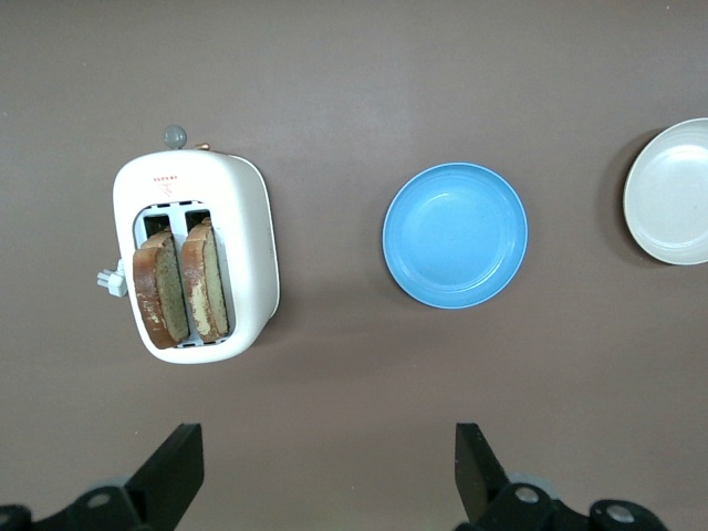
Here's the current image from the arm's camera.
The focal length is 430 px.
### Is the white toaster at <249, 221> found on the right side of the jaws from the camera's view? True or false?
false

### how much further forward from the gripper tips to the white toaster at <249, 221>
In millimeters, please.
Only counting the approach direction, the white toaster at <249, 221> is forward of the fingertip plane by 296 mm.

